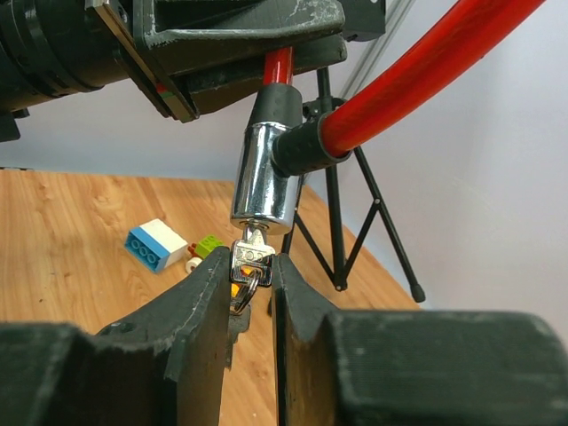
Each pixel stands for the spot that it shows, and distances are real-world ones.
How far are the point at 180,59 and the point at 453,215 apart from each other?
2.329 ft

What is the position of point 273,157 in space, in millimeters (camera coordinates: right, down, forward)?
(-4, -20, 140)

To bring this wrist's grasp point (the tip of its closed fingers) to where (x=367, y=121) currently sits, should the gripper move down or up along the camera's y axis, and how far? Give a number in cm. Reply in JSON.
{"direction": "up", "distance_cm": 4.2}

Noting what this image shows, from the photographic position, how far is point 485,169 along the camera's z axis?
2.355ft

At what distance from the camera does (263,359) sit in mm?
492

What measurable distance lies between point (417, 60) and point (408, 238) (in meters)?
0.775

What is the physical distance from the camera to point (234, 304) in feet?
0.437

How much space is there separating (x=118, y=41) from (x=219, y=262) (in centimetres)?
10.4

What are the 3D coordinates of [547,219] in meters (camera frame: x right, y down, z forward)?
(0.438, 0.011, 0.650)

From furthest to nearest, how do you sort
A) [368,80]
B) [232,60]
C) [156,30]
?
[368,80]
[232,60]
[156,30]

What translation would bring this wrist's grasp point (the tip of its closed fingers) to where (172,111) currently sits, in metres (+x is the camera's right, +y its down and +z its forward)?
(-0.044, -0.070, 0.045)

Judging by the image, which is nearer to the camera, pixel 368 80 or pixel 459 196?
pixel 459 196

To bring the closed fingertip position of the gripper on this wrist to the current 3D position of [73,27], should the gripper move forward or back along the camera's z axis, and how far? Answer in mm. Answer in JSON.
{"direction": "forward", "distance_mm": 19}

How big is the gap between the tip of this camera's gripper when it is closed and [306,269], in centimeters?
55.6

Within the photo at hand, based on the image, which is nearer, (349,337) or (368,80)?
(349,337)

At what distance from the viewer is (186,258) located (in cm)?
57.0

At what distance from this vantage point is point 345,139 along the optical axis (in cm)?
11.4

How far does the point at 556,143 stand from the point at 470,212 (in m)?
0.175

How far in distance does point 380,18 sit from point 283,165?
0.675 meters

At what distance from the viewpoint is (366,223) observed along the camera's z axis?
0.574 metres

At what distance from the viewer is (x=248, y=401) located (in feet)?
1.432

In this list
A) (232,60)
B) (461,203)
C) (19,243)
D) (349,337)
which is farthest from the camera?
(461,203)

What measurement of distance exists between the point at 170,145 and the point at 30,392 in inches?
29.85

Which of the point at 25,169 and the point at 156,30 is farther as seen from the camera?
the point at 25,169

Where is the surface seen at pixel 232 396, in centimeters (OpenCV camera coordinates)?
(-5.9, 21.0, 43.3)

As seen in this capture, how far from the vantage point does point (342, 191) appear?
95.6 centimetres

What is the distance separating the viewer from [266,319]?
553 mm
